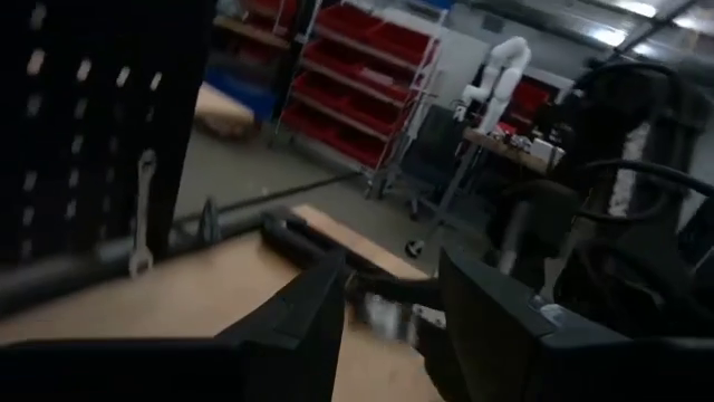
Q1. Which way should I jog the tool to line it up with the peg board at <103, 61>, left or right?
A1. Left.

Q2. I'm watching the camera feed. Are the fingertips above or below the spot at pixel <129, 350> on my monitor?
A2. Above.

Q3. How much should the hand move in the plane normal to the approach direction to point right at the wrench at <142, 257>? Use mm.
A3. 258 millimeters left; 141 millimeters down.

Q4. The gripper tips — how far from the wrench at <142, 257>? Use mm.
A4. 396 millimeters.

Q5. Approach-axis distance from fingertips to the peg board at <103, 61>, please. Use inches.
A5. 8.9 inches.

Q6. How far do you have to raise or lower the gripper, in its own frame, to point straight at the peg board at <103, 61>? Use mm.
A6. 65 millimeters up.

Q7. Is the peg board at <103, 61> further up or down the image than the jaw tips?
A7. Up.

